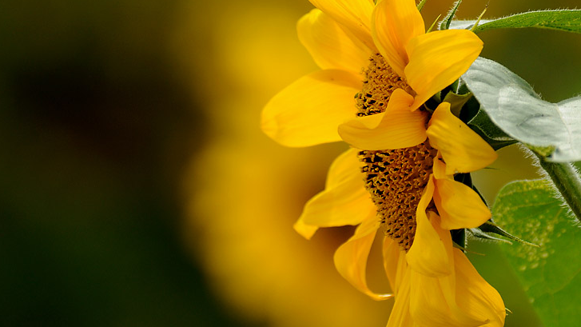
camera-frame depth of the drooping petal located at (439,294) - 0.350m
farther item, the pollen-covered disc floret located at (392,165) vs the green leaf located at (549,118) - The pollen-covered disc floret
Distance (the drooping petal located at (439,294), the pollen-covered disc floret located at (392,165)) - 0.046m
